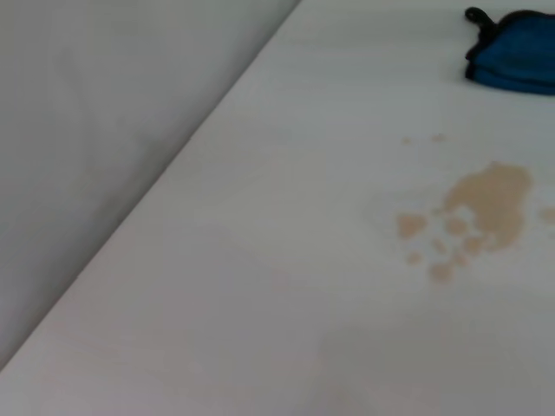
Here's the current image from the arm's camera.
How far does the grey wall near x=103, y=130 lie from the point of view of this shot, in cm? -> The grey wall near x=103, y=130 sits about 48.4 centimetres away.
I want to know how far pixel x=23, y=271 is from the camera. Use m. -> Somewhere near 0.449 metres.
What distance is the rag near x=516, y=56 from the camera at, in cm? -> Roughly 53.2 centimetres.
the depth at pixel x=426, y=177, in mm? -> Looks like 467 millimetres.
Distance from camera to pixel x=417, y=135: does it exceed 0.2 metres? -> yes
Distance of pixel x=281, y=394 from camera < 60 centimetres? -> yes
